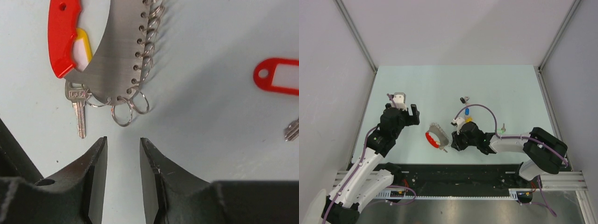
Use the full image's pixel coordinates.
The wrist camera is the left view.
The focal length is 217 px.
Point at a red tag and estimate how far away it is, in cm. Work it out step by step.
Location: (280, 75)
Opposite edges: (275, 91), (278, 58)
Size in pixels = sqrt((278 - 275)**2 + (91 - 58)**2) = 33 px
Actual size ~ 2.2 cm
Distance = focal length * actual size / size in pixels = 217 * 2.2 / 33 = 14.5 cm
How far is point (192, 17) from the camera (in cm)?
15.5
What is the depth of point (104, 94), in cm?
17.6
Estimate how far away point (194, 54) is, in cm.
15.6
